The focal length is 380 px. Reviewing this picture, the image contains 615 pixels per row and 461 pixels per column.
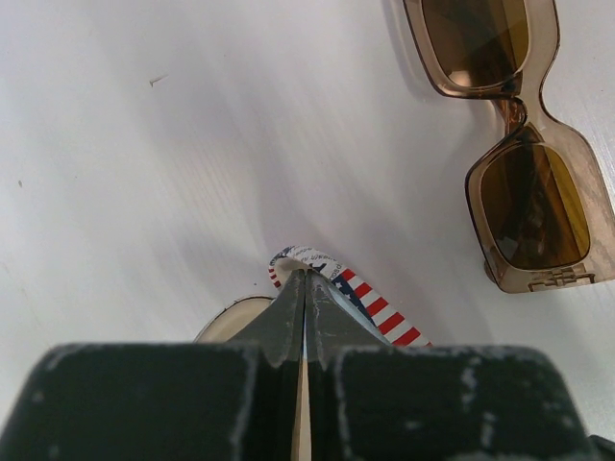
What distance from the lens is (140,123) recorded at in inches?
7.65

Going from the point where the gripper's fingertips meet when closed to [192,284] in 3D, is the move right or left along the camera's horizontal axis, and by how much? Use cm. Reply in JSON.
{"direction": "left", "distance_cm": 6.0}

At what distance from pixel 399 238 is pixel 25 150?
21.2cm

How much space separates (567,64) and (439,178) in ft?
0.21

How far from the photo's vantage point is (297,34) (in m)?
0.17

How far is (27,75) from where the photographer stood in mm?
203

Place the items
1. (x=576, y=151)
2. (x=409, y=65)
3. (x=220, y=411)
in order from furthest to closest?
(x=409, y=65) > (x=576, y=151) > (x=220, y=411)

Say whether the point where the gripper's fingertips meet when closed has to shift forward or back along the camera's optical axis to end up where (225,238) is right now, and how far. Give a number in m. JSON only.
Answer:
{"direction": "forward", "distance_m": 0.046}

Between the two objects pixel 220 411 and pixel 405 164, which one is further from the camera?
pixel 405 164

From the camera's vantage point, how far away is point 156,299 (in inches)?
8.35

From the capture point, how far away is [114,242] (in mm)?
211

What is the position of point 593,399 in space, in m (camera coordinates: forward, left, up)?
(0.171, -0.133, -0.078)

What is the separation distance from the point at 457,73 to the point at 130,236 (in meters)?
0.18

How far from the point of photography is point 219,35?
17.7cm

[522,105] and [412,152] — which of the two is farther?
[412,152]

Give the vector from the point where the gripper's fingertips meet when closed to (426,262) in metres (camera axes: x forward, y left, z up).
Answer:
(0.027, -0.058, 0.003)

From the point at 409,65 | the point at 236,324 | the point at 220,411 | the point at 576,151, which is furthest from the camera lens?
the point at 236,324

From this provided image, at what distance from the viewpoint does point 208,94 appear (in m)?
0.18

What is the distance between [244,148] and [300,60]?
0.05m

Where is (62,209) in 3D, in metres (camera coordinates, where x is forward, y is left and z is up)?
(0.215, 0.139, 0.012)

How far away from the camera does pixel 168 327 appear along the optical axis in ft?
0.70

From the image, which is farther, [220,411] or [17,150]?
[17,150]

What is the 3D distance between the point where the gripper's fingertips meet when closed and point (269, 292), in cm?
5.2

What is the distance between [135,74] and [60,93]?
4.8 centimetres

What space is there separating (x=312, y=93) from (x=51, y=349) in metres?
0.22

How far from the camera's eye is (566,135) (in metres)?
0.13

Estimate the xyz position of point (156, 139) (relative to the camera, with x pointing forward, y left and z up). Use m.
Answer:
(0.194, 0.077, 0.047)
